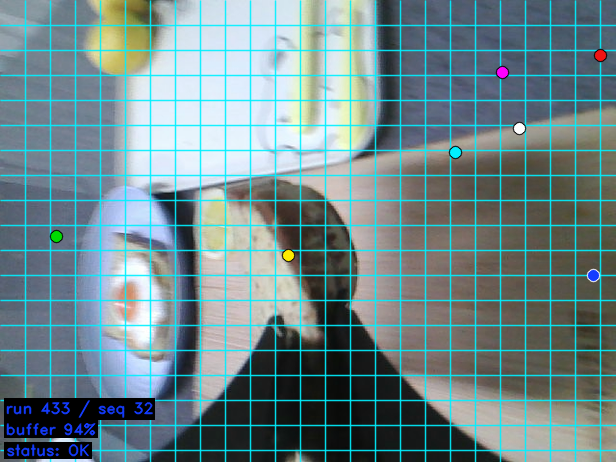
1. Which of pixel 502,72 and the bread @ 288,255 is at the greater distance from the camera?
Pixel 502,72.
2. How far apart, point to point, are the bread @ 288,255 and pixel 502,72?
19.7 cm.
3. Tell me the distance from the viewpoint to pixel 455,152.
24.3 cm.
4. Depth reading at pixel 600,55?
21.6 cm.
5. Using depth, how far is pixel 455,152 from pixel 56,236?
58.9 cm.
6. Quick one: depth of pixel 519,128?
22.1 cm.
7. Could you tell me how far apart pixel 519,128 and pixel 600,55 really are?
4.7 cm.
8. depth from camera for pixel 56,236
65.5 cm.
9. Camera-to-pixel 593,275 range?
19.6 cm.
